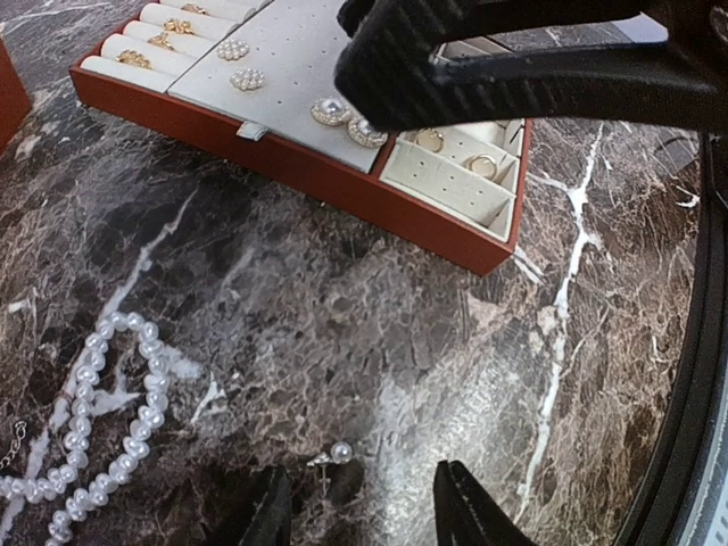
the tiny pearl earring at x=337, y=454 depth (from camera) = 116 mm
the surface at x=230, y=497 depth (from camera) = 107 mm
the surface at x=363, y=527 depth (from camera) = 112 mm
